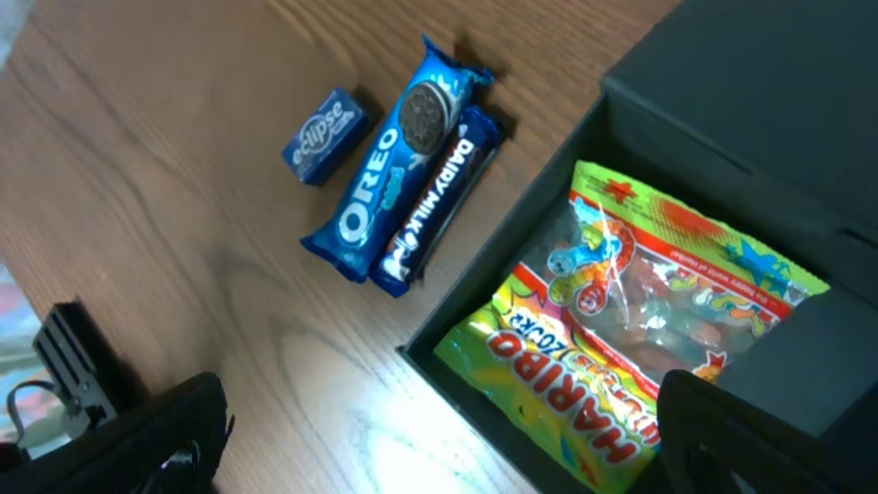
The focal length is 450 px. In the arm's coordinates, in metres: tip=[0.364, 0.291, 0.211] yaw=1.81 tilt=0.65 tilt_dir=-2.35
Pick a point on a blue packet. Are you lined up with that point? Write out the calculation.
Blue packet: pixel (349, 240)
Spot straight below the gripper: (553, 337)
Offset right in the picture ≈ -0.142 m
Offset up in the picture ≈ 0.064 m
Picture right, in the arm's axes = (cos(yaw), sin(yaw)) = (cos(1.81), sin(1.81)) = (-0.237, 0.972)
Picture up, in the arm's axes = (-sin(yaw), cos(yaw)) = (-0.972, -0.237)
Move = offset right × picture right + offset up × picture up = -0.142 × (-0.237, 0.972) + 0.064 × (-0.972, -0.237) = (-0.029, -0.153) m
New position = tip + move = (0.364, 0.291) + (-0.029, -0.153) = (0.335, 0.138) m
Distance to move = √((-0.029)² + (-0.153)²) = 0.156 m
Lined up (within 0.02 m)? 0.156 ≥ 0.02, so no
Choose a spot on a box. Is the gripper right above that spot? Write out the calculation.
Box: pixel (730, 117)
Spot straight below the gripper: (553, 337)
Offset right in the picture ≈ 0.090 m
Offset up in the picture ≈ 0.107 m
Picture right, in the arm's axes = (cos(yaw), sin(yaw)) = (cos(1.81), sin(1.81)) = (-0.237, 0.972)
Picture up, in the arm's axes = (-sin(yaw), cos(yaw)) = (-0.972, -0.237)
Move = offset right × picture right + offset up × picture up = 0.090 × (-0.237, 0.972) + 0.107 × (-0.972, -0.237) = (-0.125, 0.062) m
New position = tip + move = (0.364, 0.291) + (-0.125, 0.062) = (0.239, 0.353) m
Distance to move = √((-0.125)² + 0.062²) = 0.140 m
Lined up (within 0.02 m)? 0.140 ≥ 0.02, so no
